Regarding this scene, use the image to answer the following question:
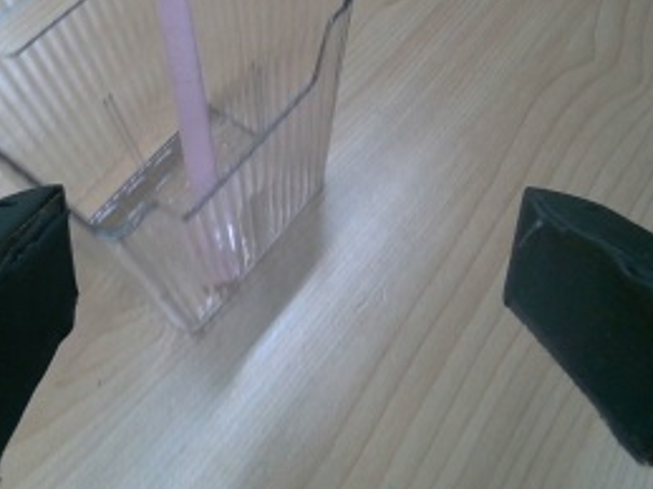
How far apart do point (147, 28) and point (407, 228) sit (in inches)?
5.64

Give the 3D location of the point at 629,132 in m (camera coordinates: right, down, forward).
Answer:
(0.143, -0.054, 0.278)

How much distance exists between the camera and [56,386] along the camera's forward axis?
216 millimetres

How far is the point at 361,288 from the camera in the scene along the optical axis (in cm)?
24.0

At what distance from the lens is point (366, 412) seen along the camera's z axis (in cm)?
21.8

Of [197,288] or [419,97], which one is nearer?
[197,288]

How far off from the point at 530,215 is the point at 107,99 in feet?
0.639

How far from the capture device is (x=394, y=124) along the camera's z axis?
10.92 inches

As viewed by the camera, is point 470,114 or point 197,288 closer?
point 197,288

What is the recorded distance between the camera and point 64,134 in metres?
0.220

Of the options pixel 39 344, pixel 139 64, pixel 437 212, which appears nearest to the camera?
pixel 39 344

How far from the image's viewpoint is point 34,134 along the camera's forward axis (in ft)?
0.671

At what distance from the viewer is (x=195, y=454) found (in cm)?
20.8

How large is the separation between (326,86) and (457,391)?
0.127 meters

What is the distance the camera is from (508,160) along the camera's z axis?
26.9 cm

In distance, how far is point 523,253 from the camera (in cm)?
10.0

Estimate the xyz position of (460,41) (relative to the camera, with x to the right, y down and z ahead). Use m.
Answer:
(0.071, -0.110, 0.301)

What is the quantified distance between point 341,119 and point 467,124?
62mm

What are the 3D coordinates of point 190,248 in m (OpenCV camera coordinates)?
(-0.045, 0.001, 0.175)

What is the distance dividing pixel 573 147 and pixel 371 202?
0.101 meters

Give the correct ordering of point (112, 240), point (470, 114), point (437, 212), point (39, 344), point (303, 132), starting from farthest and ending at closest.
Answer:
point (470, 114)
point (437, 212)
point (303, 132)
point (112, 240)
point (39, 344)

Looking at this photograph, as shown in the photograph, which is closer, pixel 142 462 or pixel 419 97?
pixel 142 462

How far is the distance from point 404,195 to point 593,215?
169mm
